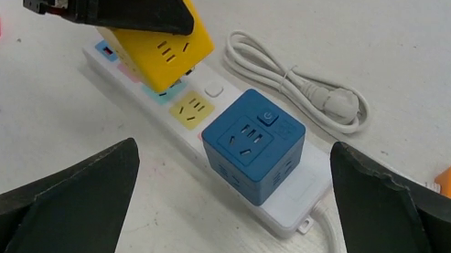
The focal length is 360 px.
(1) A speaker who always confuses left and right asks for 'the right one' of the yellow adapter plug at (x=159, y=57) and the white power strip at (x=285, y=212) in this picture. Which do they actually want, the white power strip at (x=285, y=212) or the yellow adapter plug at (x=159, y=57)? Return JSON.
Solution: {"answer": "the yellow adapter plug"}
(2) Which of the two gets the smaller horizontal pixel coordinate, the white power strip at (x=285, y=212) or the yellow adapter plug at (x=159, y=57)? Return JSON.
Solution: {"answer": "the yellow adapter plug"}
